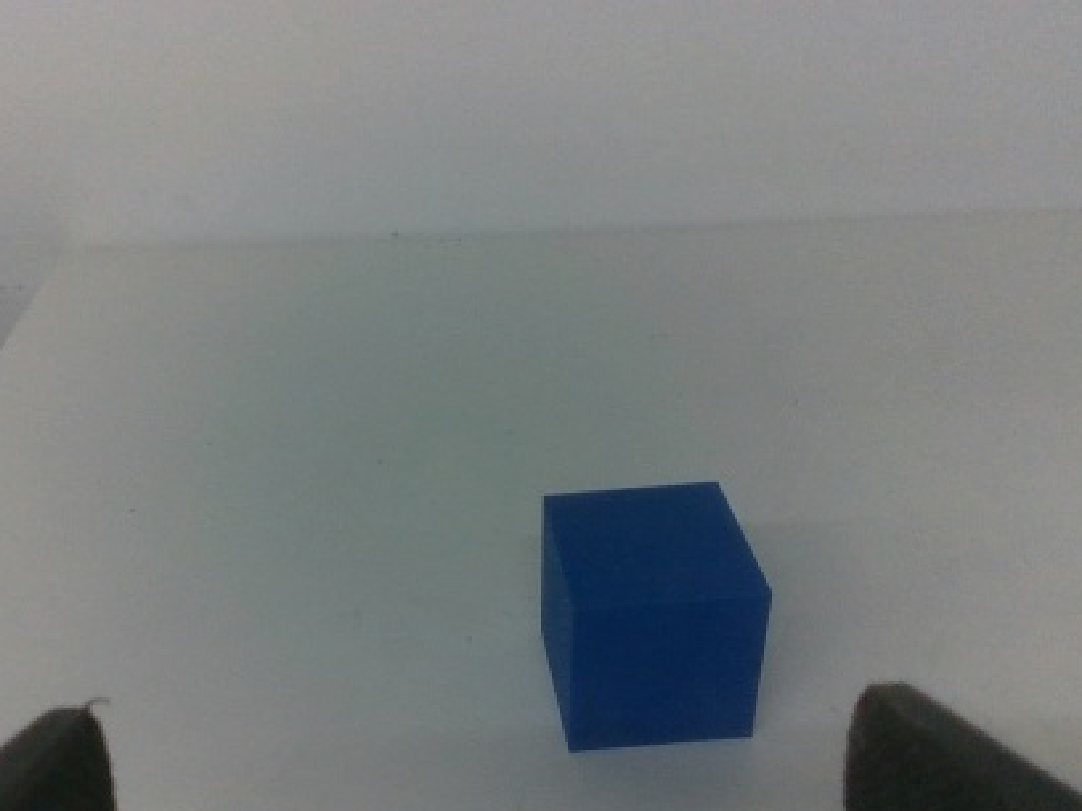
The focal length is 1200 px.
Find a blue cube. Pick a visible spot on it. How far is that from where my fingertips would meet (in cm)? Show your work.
Where the fingertips would meet: pixel (479, 790), depth ≈ 11.9 cm
Blue cube: pixel (656, 592), depth ≈ 29.2 cm
Forward = object depth − fingertip depth = 29.2 − 11.9 = 17.3 cm
Right of the fingertips ≈ 4.9 cm
Down from the fingertips ≈ -0.3 cm
Total distance = √(forward² + right² + down²) = √(17.3² + 4.9² + (-0.3)²) = 18.0 cm
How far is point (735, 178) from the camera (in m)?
0.599
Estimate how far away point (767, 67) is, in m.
0.570
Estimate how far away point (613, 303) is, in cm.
54.1
